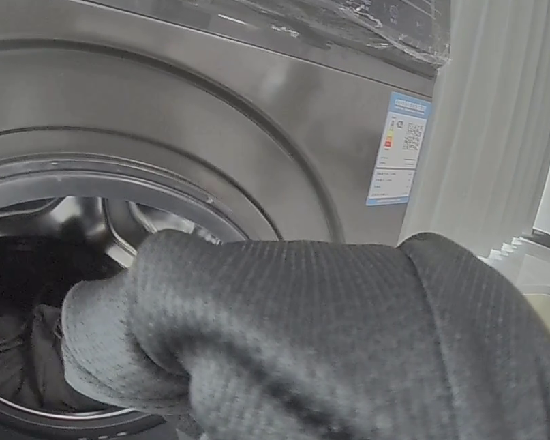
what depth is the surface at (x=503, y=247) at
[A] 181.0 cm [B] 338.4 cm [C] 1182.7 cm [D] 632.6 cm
A
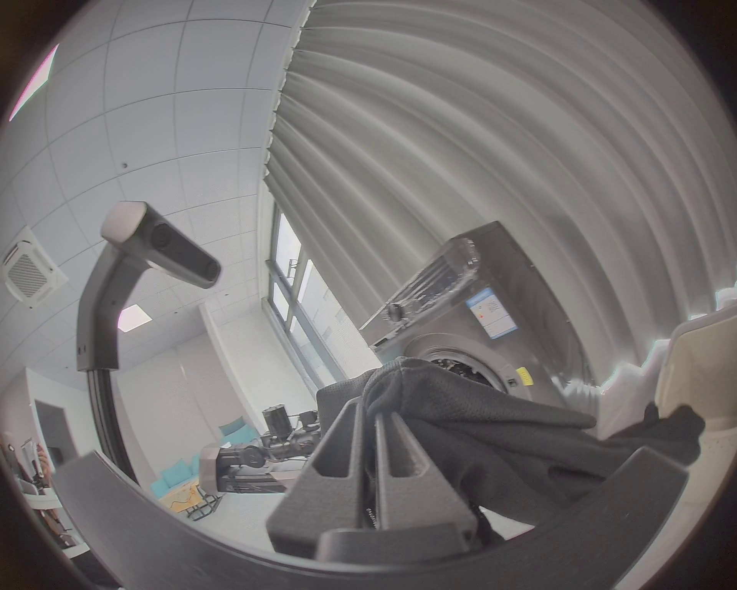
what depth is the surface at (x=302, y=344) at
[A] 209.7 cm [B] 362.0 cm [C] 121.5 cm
B
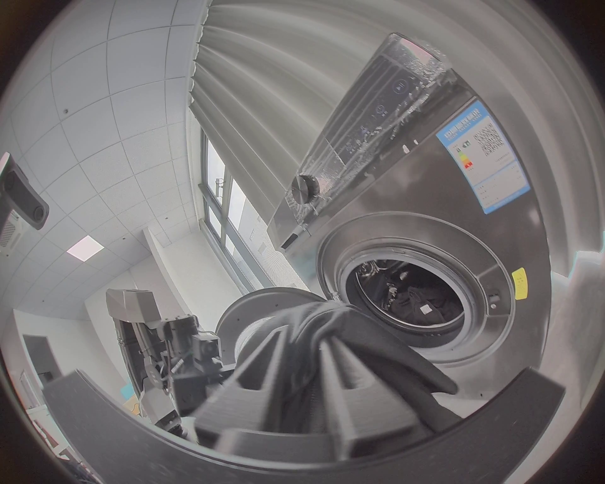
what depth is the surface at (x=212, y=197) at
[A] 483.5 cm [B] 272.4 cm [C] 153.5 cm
B
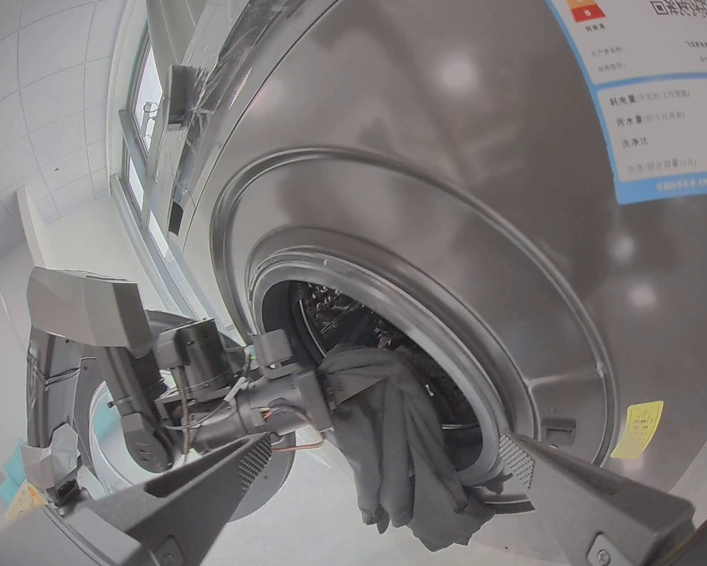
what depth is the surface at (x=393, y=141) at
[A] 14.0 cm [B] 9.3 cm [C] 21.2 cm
B
